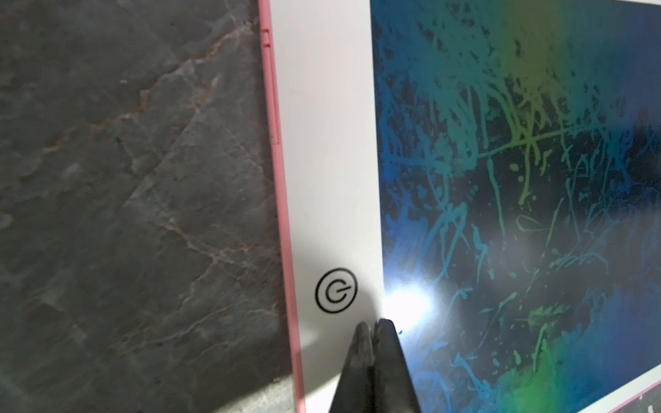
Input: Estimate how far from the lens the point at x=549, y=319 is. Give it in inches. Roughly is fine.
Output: Roughly 5 in
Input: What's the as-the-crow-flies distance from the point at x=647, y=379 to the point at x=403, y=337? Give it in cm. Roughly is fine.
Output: Roughly 15 cm
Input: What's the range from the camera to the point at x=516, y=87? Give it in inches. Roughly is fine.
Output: Roughly 4 in
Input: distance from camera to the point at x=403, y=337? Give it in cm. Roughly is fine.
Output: Roughly 10 cm
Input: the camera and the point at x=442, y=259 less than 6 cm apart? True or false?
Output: False
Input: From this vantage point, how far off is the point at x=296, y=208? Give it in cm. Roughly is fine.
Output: Roughly 9 cm
